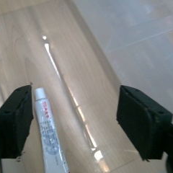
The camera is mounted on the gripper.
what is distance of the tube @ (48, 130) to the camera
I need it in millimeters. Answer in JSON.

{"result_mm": 201}

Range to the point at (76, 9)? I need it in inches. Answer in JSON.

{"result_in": 11.7}

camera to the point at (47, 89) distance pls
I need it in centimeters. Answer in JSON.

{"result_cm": 23.2}

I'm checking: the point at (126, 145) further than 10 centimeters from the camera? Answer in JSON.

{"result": true}

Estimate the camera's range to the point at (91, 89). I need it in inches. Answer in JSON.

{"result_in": 9.6}

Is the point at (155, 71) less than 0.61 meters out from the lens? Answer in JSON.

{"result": true}

